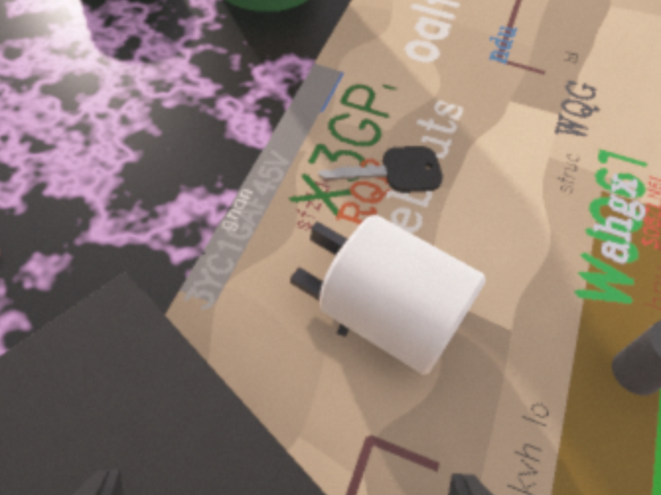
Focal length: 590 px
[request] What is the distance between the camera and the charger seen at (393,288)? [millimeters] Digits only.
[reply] 198
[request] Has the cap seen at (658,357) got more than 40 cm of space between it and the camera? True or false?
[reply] false
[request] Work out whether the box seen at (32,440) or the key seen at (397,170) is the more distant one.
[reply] key
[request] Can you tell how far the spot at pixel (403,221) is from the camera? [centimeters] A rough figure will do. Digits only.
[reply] 26
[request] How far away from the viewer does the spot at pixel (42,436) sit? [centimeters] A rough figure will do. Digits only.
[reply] 16
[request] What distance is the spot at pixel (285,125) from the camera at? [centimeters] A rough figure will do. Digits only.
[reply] 29
